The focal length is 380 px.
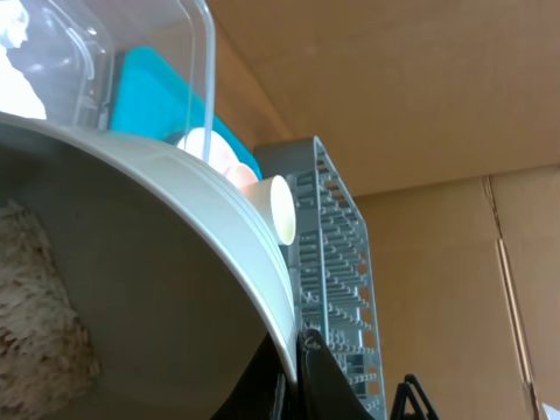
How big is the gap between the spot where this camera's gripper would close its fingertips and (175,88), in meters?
0.38

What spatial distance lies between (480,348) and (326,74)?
33.31 inches

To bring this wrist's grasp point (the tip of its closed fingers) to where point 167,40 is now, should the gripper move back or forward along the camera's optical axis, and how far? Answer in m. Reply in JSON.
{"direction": "forward", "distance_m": 0.208}

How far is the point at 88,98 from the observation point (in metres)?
0.30

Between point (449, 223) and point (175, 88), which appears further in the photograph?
point (449, 223)

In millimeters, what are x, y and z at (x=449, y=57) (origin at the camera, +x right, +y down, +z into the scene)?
(294, -263, 643)

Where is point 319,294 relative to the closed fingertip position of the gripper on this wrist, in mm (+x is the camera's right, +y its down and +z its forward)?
(51, 81, 420)

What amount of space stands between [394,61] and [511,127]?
396 mm

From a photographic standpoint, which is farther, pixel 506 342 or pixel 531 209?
pixel 531 209

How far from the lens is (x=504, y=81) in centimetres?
70.0

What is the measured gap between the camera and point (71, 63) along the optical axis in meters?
0.29

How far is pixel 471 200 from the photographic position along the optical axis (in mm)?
1127

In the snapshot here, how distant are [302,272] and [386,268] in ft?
2.33

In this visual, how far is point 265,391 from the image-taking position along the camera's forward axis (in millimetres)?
62

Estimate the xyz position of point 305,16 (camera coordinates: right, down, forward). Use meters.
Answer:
(0.037, -0.287, 0.561)

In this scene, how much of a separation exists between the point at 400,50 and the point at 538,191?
73.0 centimetres

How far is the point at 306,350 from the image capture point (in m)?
0.08

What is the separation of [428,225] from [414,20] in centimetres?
72.6

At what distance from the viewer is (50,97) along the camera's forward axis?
270 millimetres

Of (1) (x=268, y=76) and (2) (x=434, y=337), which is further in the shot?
(2) (x=434, y=337)

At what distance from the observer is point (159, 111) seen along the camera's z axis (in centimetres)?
39.0

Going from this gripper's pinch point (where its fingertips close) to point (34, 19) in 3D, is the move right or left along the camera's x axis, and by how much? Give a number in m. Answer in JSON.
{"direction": "left", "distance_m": 0.174}

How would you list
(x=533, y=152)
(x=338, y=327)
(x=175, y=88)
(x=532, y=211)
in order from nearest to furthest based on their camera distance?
(x=175, y=88)
(x=338, y=327)
(x=533, y=152)
(x=532, y=211)

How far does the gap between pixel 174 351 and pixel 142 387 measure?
2.1 centimetres

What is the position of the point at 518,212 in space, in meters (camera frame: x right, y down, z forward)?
(0.691, 0.009, 1.067)

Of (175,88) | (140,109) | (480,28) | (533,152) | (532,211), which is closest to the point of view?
(140,109)

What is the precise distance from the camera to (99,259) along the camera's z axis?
142 mm
